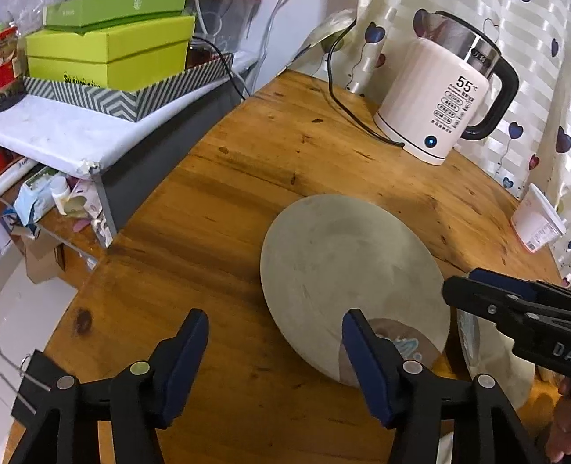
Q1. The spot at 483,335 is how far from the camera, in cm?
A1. Approximately 18.5 centimetres.

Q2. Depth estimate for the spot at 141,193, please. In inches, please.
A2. Approximately 12.9 inches.

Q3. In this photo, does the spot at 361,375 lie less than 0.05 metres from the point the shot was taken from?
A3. No.

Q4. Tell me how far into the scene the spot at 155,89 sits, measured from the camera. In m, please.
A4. Approximately 0.242 metres.

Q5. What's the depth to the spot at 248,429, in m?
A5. Approximately 0.112 metres.

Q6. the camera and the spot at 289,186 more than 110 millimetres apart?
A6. Yes.

